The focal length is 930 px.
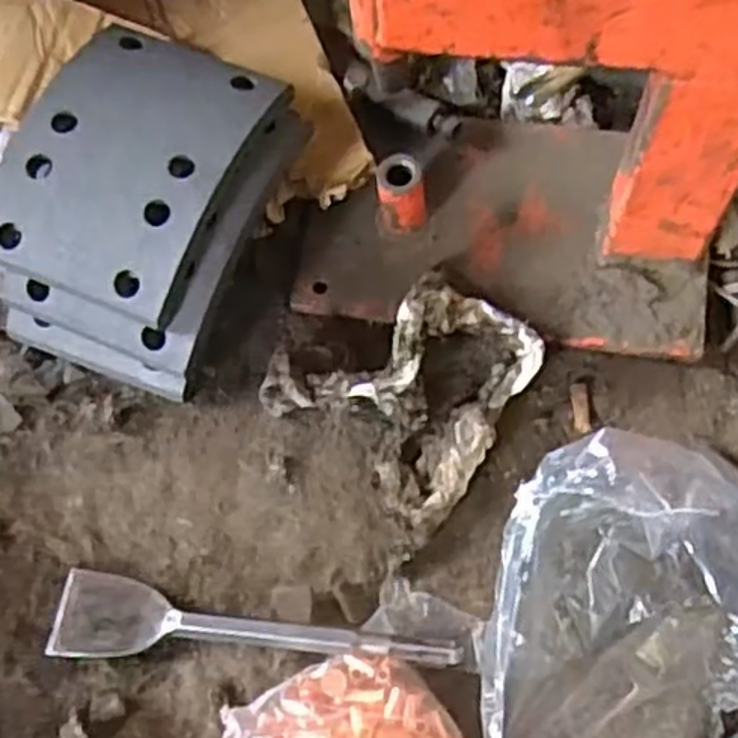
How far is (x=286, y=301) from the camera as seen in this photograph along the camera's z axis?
24.43 inches

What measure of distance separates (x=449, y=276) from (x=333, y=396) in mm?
123

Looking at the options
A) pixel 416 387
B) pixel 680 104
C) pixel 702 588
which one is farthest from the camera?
pixel 416 387

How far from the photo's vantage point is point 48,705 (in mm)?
528

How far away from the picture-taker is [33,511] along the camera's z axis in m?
0.57

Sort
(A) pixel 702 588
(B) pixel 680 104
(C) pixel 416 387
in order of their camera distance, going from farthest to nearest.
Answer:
(C) pixel 416 387
(A) pixel 702 588
(B) pixel 680 104

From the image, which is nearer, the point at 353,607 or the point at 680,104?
the point at 680,104

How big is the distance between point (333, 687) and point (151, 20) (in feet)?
1.61

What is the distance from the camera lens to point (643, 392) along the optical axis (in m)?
0.59

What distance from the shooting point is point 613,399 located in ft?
1.94

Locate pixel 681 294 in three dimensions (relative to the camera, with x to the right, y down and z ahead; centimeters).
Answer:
(19.9, -4.8, 59.6)

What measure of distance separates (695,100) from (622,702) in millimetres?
314

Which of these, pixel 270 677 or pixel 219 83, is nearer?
pixel 270 677

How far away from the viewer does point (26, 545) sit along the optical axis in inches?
22.12

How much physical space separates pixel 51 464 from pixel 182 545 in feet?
0.34

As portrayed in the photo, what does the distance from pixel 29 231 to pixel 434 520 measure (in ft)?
0.97

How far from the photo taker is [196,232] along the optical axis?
0.54 m

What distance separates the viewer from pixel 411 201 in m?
0.59

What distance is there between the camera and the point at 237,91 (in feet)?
1.91

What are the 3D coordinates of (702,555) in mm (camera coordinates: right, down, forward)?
(188, 105, 527)

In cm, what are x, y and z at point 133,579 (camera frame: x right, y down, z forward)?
(-14.1, 12.6, 55.6)

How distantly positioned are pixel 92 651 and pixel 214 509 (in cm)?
10.5
